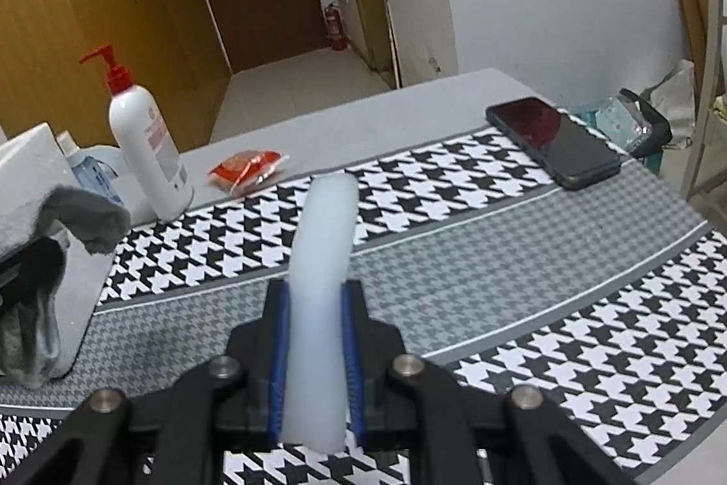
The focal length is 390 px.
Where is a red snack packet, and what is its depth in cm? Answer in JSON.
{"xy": [249, 164], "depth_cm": 41.0}
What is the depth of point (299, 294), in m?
0.121
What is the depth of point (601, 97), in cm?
136.6
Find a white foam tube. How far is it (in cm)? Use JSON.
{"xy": [323, 241], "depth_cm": 13.9}
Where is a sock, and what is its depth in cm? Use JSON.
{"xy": [83, 215], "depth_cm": 17.8}
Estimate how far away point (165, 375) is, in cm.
24.4
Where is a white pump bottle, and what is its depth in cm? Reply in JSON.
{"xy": [150, 151], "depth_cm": 37.0}
